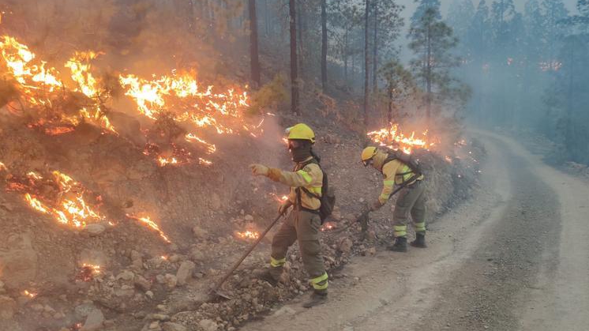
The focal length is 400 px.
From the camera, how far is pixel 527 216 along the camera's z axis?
1211cm

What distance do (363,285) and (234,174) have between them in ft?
13.6

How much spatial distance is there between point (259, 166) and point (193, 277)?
2.47 meters

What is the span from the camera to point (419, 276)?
24.0 ft

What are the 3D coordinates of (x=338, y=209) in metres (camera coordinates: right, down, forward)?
(1.15, 1.16, 10.39)

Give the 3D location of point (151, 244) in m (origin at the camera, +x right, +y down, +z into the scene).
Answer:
(-2.49, 1.38, 6.92)

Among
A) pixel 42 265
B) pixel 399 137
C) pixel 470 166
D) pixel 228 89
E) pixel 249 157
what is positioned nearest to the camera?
pixel 42 265

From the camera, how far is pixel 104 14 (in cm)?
1911

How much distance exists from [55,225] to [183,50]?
1269cm

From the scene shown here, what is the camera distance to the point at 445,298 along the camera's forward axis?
21.1 feet

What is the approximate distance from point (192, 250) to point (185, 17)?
16735mm

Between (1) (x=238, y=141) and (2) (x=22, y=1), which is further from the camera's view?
(2) (x=22, y=1)

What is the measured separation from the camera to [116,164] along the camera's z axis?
777cm

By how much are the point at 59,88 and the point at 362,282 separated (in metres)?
6.82

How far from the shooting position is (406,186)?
9.09 metres

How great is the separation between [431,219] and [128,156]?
27.9 ft

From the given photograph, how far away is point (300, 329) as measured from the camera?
5412 millimetres

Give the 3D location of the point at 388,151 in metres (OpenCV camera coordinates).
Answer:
(2.26, -0.34, 9.48)

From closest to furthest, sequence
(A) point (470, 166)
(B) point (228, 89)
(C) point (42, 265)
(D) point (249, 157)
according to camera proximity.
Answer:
(C) point (42, 265) → (D) point (249, 157) → (B) point (228, 89) → (A) point (470, 166)

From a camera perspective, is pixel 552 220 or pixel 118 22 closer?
pixel 552 220

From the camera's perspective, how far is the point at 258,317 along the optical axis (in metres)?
5.76

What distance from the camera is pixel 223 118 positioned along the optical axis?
11220 mm

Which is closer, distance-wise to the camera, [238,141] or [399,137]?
[238,141]
